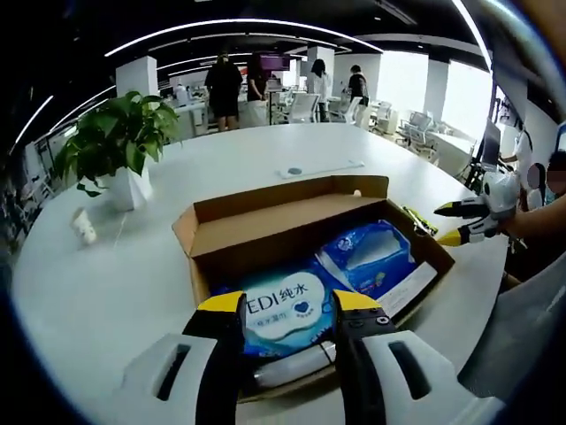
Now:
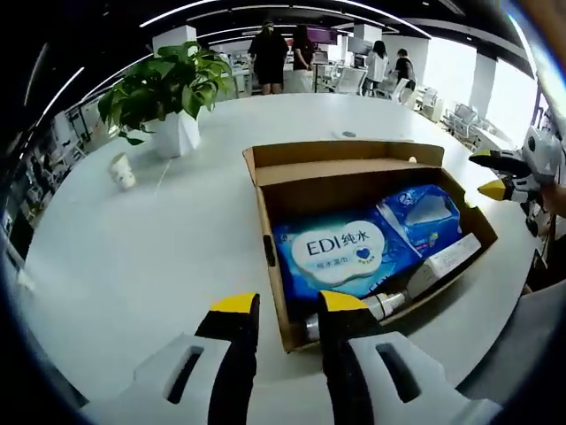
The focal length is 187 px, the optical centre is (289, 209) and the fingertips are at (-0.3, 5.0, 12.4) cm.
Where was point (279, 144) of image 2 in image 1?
[218, 198]
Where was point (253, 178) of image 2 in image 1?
[186, 249]
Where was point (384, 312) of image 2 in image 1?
[329, 358]
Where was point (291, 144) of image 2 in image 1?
[230, 196]
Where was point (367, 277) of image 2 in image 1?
[308, 329]
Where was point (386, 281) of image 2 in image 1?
[326, 332]
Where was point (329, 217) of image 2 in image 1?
[268, 272]
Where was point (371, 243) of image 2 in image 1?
[310, 295]
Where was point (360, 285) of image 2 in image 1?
[301, 337]
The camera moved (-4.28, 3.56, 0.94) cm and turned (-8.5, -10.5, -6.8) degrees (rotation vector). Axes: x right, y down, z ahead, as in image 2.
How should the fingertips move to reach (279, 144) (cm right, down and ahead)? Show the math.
Match in image 1: (218, 198)
Lens distortion: too large to triangulate
Depth by eye ~ 31.9 cm
Right of the camera ~ -1.8 cm
Down from the camera ~ -11.6 cm
From the fingertips = (right, down, depth) - fingertips = (-1.8, -11.6, 31.9) - (-0.3, 5.0, 12.4) = (-1.5, -16.6, 19.5) cm
Between the fingers? no
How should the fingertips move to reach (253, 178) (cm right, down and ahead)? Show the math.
Match in image 1: (186, 249)
Lens distortion: too large to triangulate
Depth by eye ~ 18.8 cm
Right of the camera = (x - centre x) * depth / focal length = (253 - 289) * 18.8 / 187 = -3.6 cm
Down from the camera = (y - centre y) * depth / focal length = (178 - 209) * 18.8 / 187 = -3.1 cm
From the fingertips = (right, down, depth) - fingertips = (-3.6, -3.1, 18.8) - (-0.3, 5.0, 12.4) = (-3.3, -8.1, 6.4) cm
Between the fingers? no
